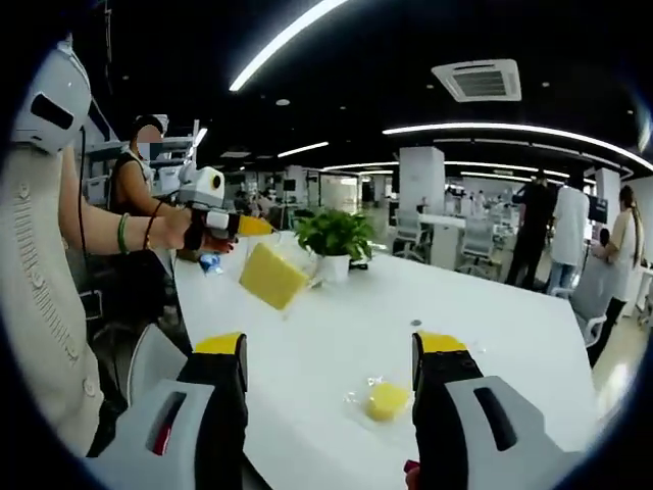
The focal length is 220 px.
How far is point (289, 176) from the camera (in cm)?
587.7
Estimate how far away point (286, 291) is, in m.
0.29
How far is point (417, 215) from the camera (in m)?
3.42
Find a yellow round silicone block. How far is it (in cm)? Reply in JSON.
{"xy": [389, 398], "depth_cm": 31.7}
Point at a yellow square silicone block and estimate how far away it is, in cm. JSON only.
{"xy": [268, 276], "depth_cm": 29.6}
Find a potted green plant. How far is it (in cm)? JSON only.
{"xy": [334, 234], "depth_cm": 85.7}
